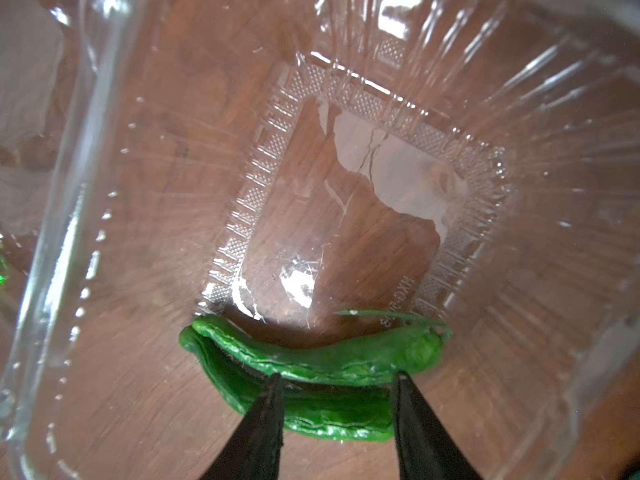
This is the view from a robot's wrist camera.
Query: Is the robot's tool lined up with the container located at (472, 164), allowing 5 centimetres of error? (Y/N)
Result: N
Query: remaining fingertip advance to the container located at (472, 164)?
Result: 41 millimetres
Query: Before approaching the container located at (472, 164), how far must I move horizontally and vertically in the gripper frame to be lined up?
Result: right by 47 millimetres and up by 66 millimetres
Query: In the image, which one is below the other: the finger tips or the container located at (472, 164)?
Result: the finger tips
